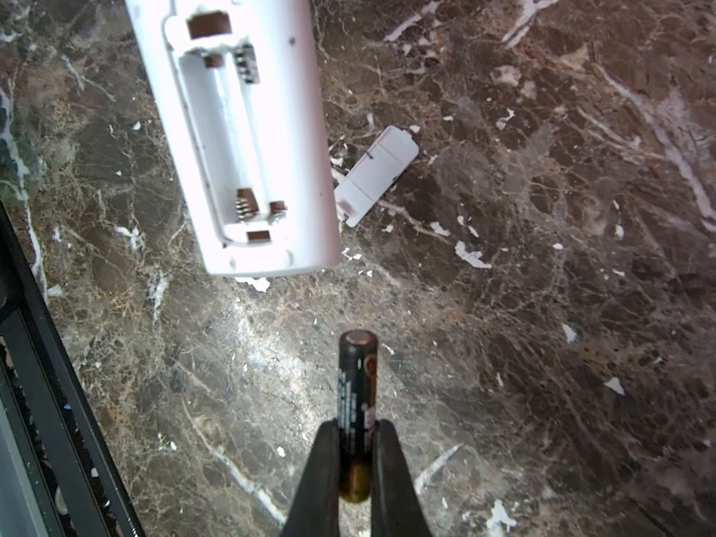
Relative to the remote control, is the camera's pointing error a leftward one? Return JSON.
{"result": "no"}
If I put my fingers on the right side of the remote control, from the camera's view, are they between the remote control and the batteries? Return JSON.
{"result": "yes"}
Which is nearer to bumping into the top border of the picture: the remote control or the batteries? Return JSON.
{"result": "the remote control"}
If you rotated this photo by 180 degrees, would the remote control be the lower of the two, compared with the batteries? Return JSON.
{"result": "yes"}
